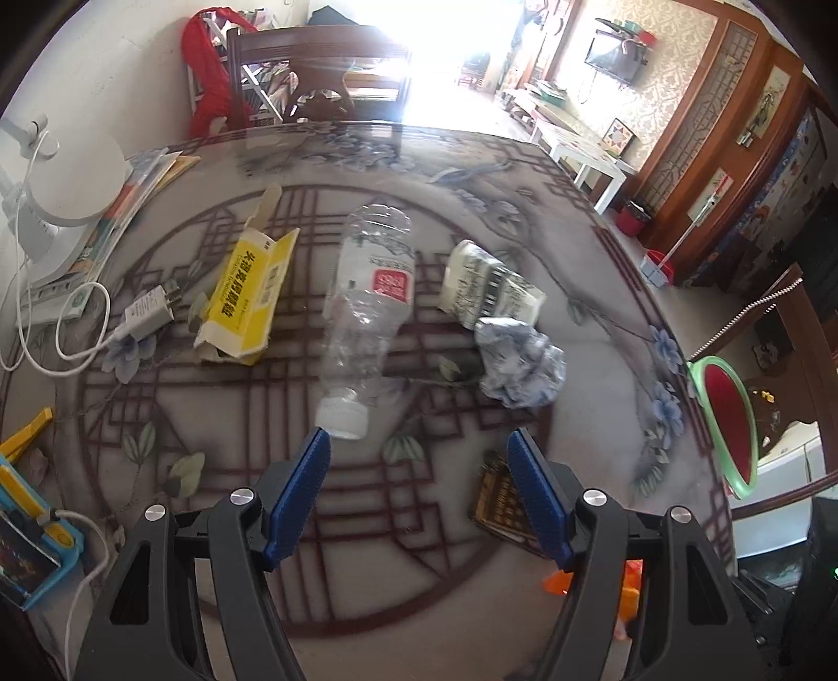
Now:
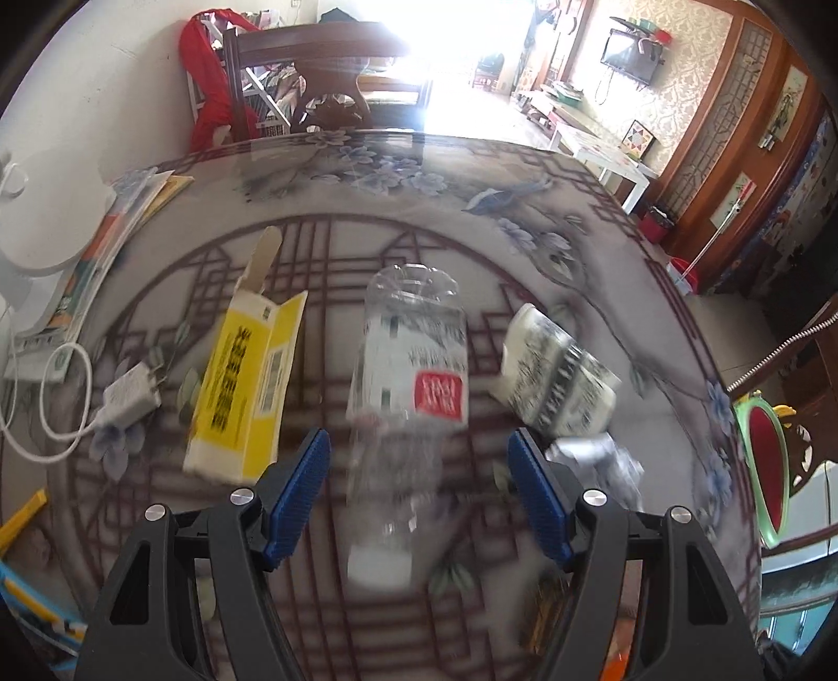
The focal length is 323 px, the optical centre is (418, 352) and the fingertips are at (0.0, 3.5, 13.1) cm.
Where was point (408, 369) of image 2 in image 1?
[369, 267]
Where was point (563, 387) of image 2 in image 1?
[493, 296]
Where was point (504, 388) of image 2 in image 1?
[446, 298]
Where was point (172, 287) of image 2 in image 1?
[185, 237]
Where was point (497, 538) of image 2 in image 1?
[443, 417]
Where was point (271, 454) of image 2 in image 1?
[264, 335]
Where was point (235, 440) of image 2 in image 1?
[238, 325]
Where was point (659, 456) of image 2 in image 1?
[595, 374]
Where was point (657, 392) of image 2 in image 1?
[594, 324]
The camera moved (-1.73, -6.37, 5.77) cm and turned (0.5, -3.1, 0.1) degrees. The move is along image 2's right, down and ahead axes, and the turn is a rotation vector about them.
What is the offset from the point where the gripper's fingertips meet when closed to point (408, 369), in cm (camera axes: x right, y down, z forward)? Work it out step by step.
In image 1: (369, 267)
Lens distortion: small
With the camera's turn undone = (369, 267) rotated by (-0.5, 3.1, -0.1) degrees = (387, 271)
Disparity in y = 271 - 369 = -98 px
Pixels from centre = 271 - 352 = -81 px
Depth = (focal length · move down - pixels from centre · move ahead) / disparity = (323 · (-6.37) - (-81) · 5.77) / (-98) = (-2057.51 - (-467.37)) / (-98) = -1590.14 / (-98) = 16.2 cm
Right of the camera = (x - centre x) · depth / focal length = (408 - 418) · 16.2 / 323 = -0.5 cm
Down from the camera = (y - centre y) · depth / focal length = (369 - 352) · 16.2 / 323 = 0.9 cm
From the fingertips = (right, down, depth) - fingertips = (-0.5, 0.9, 16.2) - (0.0, 3.5, 13.1) = (-0.5, -2.6, 3.1) cm
Would the fingertips close on that exact spot? no
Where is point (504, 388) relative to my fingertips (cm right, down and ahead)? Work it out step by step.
In image 1: (446, 298)
Lens distortion: small
With the camera's turn undone = (446, 298) rotated by (-0.5, 3.1, -0.1) degrees = (464, 301)
Disparity in y = 301 - 388 = -87 px
Pixels from centre = 301 - 352 = -51 px
Depth = (focal length · move down - pixels from centre · move ahead) / disparity = (323 · (-6.37) - (-51) · 5.77) / (-87) = (-2057.51 - (-294.27)) / (-87) = -1763.24 / (-87) = 20.3 cm
Right of the camera = (x - centre x) · depth / focal length = (504 - 418) · 20.3 / 323 = 5.4 cm
Down from the camera = (y - centre y) · depth / focal length = (388 - 352) · 20.3 / 323 = 2.3 cm
From the fingertips = (right, down, depth) - fingertips = (5.4, 2.3, 20.3) - (0.0, 3.5, 13.1) = (5.4, -1.2, 7.2) cm
Would the fingertips close on that exact spot? no
